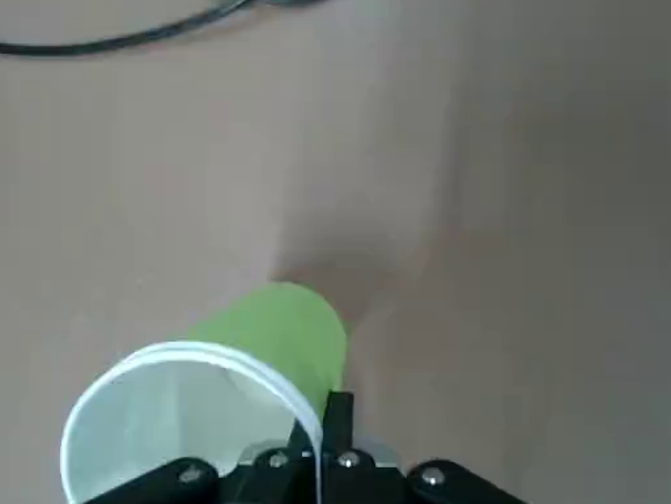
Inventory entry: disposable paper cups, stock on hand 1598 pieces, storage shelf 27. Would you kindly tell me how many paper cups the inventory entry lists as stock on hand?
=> The entry lists 1598 pieces in stock.
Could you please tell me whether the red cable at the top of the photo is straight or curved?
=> It's curved, but black, not red.
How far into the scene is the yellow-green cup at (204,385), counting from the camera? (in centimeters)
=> About 17.9 centimetres
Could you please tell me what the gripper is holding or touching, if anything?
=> The gripper is pinching the rim of a green cup with a white interior.
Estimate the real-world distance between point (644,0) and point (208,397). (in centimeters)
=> About 26.6 centimetres
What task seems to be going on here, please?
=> The robot or hand-held gripper seems to be picking up or moving a cup by its rim.
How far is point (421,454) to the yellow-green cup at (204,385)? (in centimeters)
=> About 12.5 centimetres
